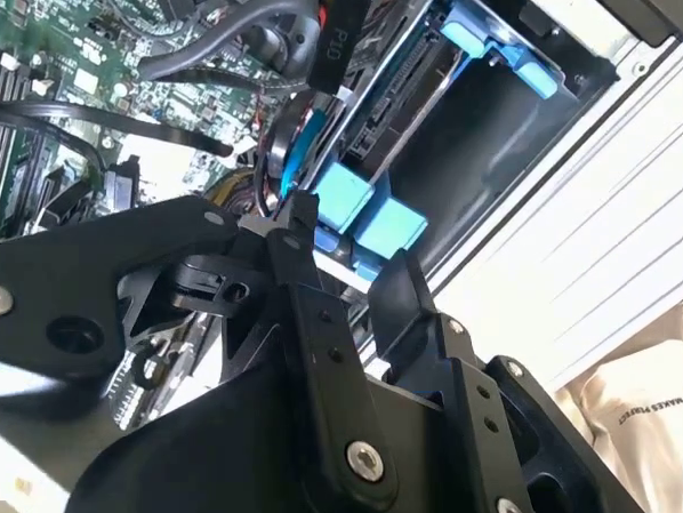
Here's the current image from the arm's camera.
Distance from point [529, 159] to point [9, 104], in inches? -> roughly 8.6 inches
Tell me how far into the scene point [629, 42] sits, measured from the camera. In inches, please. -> roughly 5.9 inches
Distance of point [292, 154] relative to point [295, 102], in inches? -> roughly 1.1 inches
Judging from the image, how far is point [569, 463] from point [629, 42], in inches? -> roughly 5.3 inches
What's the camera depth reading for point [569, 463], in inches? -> roughly 3.6 inches
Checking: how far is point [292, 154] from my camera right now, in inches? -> roughly 9.1 inches
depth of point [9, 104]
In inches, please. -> roughly 7.4 inches
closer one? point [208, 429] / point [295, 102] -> point [208, 429]
